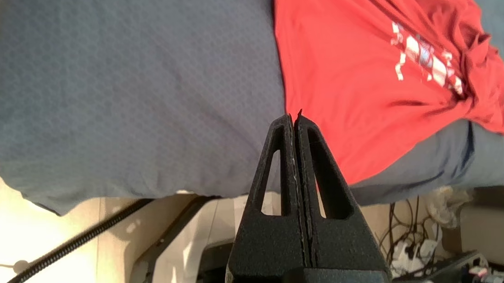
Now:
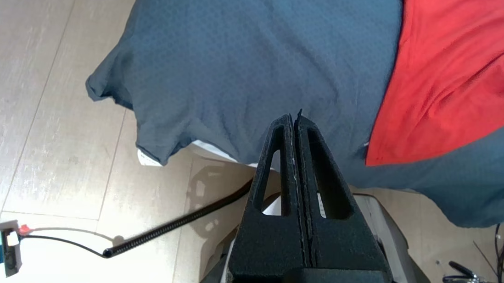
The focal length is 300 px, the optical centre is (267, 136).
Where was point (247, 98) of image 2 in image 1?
[158, 173]
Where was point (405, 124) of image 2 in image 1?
hidden
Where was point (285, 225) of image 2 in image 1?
on the gripper
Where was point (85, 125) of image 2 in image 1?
out of view
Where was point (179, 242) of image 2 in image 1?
[97, 251]
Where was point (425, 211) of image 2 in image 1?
hidden
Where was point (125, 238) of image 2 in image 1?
[29, 262]
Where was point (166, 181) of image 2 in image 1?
hidden
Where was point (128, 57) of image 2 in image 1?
out of view
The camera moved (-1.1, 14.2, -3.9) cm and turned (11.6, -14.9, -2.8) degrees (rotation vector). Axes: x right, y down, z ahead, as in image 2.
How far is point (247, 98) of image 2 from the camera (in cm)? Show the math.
Match in image 1: (158, 173)
Lens distortion: small
Without the rotation = (158, 173) rotated by (-11.6, 14.9, 2.8) degrees = (235, 230)
Parallax in y = 230 - 98 = 132 px
Pixels from centre = 230 - 136 = 94 px
Depth = (focal length · move down - pixels from centre · move ahead) / parallax = (300 · 14.2 - 94 · (-3.9)) / 132 = (4260 - (-366.6)) / 132 = 4626.6 / 132 = 35.1 cm
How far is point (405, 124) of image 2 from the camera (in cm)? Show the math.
Match in image 1: hidden, so can't triangulate
Estimated depth ≈ 39.0 cm
